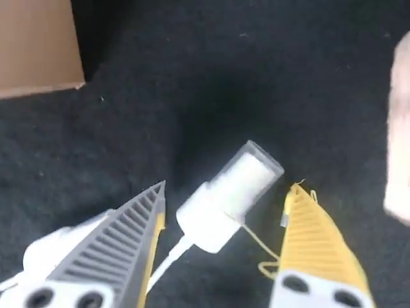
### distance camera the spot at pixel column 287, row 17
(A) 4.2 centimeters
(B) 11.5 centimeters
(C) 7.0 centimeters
B

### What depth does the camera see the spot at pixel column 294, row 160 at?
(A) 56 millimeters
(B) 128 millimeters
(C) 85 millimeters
B

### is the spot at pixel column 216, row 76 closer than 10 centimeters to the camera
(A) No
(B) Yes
A

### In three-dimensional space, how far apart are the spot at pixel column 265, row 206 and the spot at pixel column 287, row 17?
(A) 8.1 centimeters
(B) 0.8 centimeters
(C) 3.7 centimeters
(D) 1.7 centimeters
A

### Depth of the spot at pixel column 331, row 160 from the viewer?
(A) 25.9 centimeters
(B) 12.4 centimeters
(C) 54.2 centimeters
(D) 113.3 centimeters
B

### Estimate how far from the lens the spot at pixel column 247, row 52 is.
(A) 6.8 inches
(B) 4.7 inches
B

